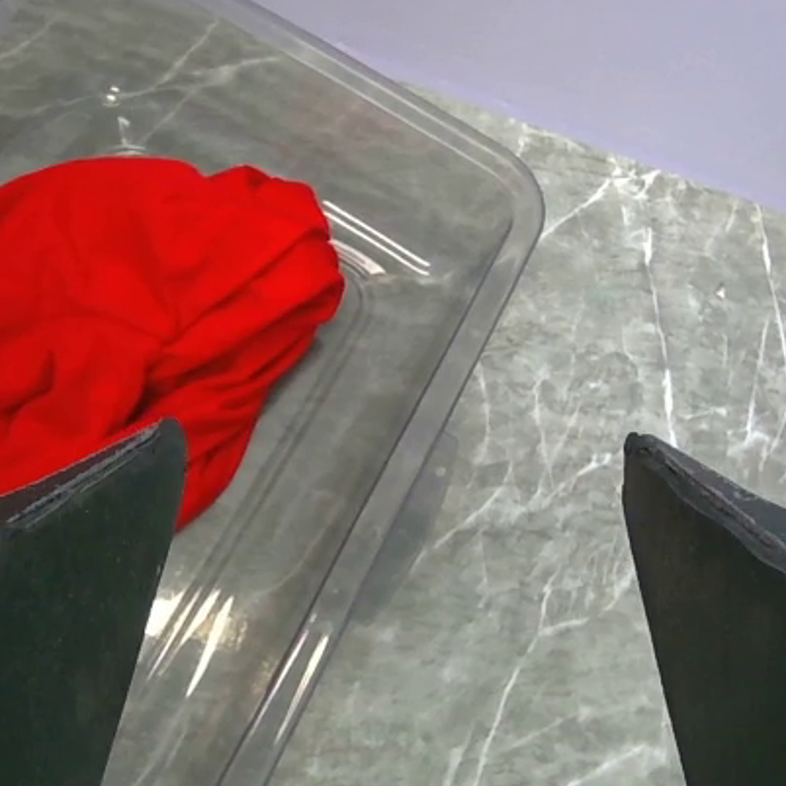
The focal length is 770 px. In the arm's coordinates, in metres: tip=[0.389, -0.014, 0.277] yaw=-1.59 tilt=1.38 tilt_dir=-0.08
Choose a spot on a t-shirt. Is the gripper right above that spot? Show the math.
T-shirt: pixel (43, 333)
Spot straight below the gripper: (270, 632)
Gap right in the image ≈ -0.120 m
Gap up in the image ≈ 0.115 m
Image right, in the arm's axes = (cos(yaw), sin(yaw)) = (cos(-1.59), sin(-1.59)) = (-0.019, -1.000)
Image up, in the arm's axes = (-sin(yaw), cos(yaw)) = (1.000, -0.019)
Move = gap right × image right + gap up × image up = -0.120 × (-0.019, -1.000) + 0.115 × (1.000, -0.019) = (0.117, 0.118) m
Target = tip + move = (0.389, -0.014) + (0.117, 0.118) = (0.506, 0.104) m
Length of the move = √(0.117² + 0.118²) = 0.166 m
Lined up (within 0.02 m)? 0.166 ≥ 0.02, so no
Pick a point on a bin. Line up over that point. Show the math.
Bin: pixel (474, 304)
Spot straight below the gripper: (270, 632)
Gap right in the image ≈ 0.074 m
Gap up in the image ≈ 0.146 m
Image right, in the arm's axes = (cos(yaw), sin(yaw)) = (cos(-1.59), sin(-1.59)) = (-0.019, -1.000)
Image up, in the arm's axes = (-sin(yaw), cos(yaw)) = (1.000, -0.019)
Move = gap right × image right + gap up × image up = 0.074 × (-0.019, -1.000) + 0.146 × (1.000, -0.019) = (0.145, -0.077) m
Target = tip + move = (0.389, -0.014) + (0.145, -0.077) = (0.534, -0.091) m
Length of the move = √(0.145² + (-0.077)²) = 0.164 m
Lined up before moving (within 0.02 m)? 0.164 ≥ 0.02, so no
